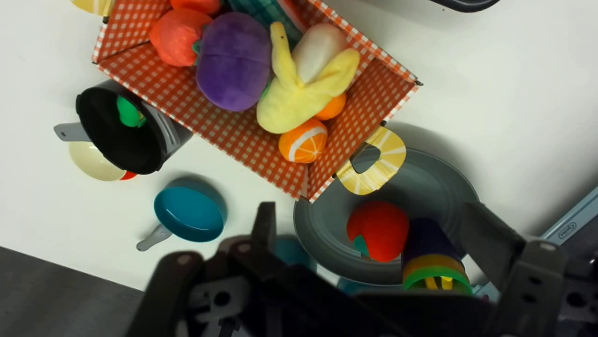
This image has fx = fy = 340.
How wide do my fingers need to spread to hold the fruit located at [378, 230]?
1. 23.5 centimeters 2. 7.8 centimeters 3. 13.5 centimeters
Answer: 2.
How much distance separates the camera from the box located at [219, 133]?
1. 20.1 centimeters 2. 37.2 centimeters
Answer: 2.
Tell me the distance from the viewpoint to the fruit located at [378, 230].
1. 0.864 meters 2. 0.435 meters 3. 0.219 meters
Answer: 2.
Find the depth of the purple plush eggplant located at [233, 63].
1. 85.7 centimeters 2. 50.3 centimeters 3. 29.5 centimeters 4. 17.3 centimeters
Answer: 3.
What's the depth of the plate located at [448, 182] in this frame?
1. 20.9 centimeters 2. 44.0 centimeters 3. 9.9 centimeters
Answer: 2.
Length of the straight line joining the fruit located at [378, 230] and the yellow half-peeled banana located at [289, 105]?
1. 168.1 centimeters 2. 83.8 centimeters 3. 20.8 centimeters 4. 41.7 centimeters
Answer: 3.
